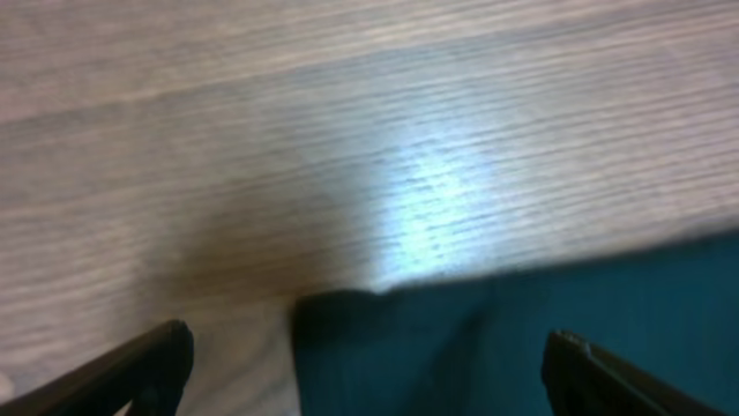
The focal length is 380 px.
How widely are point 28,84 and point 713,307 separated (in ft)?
0.909

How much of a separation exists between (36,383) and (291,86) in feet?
0.463

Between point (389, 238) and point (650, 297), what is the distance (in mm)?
105

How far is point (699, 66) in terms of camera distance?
6.13 inches

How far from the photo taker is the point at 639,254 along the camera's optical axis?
148mm

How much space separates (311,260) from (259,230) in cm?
2.2

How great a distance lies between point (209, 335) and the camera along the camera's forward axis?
13.6cm

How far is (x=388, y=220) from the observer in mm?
143

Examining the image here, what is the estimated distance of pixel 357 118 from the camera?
146 mm

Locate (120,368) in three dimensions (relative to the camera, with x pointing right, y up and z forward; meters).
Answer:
(-0.047, -0.030, 0.069)

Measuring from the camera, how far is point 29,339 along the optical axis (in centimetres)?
13.3

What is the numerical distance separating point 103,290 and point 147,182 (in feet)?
0.139

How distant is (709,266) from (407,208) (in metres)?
0.124

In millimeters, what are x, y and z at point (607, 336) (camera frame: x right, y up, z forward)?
(92, -49, 144)

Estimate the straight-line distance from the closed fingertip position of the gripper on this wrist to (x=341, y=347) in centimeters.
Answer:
4.8

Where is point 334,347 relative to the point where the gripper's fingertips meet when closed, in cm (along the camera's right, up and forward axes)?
(-1.3, -1.7, 4.3)

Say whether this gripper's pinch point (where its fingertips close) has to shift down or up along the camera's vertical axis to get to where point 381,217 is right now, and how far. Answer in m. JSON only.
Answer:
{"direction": "up", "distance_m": 0.030}

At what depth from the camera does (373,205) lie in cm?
14.4

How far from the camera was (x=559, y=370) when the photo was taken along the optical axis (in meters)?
0.088

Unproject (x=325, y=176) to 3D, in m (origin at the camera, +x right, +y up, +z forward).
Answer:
(-0.018, 0.013, 0.143)

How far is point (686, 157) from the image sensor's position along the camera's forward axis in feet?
0.500

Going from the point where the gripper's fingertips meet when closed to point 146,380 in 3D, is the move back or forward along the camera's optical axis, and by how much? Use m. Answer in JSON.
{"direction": "back", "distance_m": 0.019}
